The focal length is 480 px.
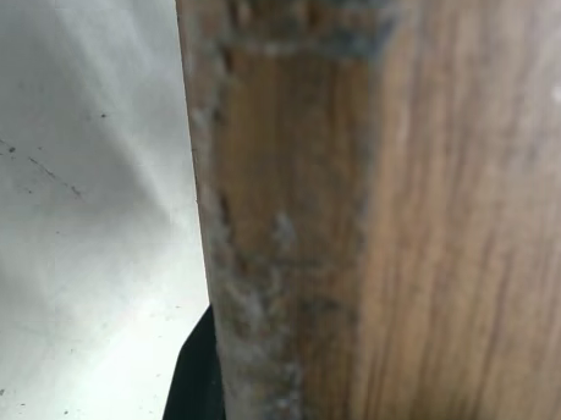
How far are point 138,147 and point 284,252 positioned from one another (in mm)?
157

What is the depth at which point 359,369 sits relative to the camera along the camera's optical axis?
0.05 m

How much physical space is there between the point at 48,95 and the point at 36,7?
3.4 cm

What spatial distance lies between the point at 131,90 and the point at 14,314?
100 mm

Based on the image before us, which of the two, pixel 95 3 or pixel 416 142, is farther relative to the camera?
pixel 95 3

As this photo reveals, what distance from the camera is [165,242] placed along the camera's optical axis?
19.1 centimetres

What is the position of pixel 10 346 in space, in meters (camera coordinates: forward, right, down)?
(0.137, -0.077, 0.039)

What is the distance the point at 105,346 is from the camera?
0.524ft

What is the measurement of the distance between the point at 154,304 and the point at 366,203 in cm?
14.8

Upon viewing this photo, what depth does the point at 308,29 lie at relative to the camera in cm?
4.1

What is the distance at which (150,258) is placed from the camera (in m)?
0.18

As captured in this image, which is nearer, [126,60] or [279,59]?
[279,59]

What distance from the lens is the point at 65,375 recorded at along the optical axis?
14.7 centimetres

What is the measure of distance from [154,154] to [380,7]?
170 millimetres

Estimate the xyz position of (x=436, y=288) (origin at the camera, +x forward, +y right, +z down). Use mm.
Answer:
(49, 16, 8)

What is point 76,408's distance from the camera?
0.15 metres

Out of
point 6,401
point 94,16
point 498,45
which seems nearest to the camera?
point 498,45

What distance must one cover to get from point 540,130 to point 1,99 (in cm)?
16.2

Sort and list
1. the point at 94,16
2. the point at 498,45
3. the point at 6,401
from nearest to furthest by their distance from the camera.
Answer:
the point at 498,45 → the point at 6,401 → the point at 94,16

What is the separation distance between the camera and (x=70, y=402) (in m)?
0.15

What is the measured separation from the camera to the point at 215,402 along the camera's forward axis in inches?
2.79

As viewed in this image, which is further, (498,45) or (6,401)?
(6,401)

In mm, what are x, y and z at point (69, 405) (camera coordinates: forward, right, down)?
(145, -65, 60)
